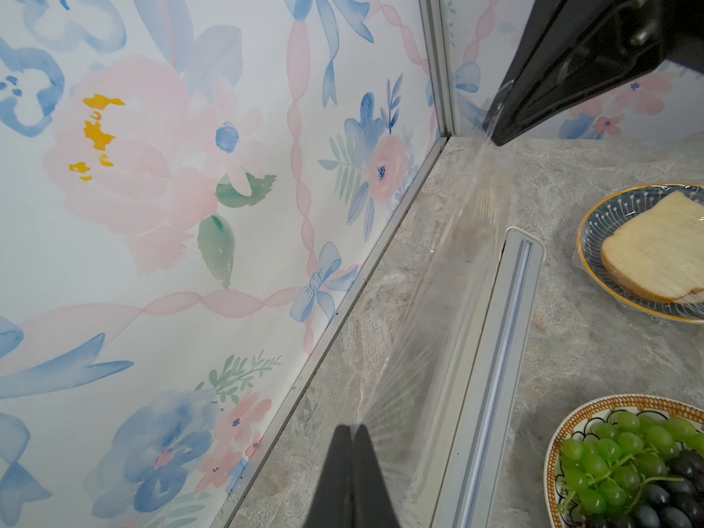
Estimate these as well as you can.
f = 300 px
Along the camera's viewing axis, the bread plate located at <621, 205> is 44.0 cm out.
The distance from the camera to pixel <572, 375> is 37.5 cm.
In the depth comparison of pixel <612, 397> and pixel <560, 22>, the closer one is pixel <560, 22>.
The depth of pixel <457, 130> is 74.2 cm.
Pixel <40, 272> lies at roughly 24.9 cm from the camera.
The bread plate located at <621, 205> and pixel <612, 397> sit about 27.5 cm from each other.
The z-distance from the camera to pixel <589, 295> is 41.9 cm.
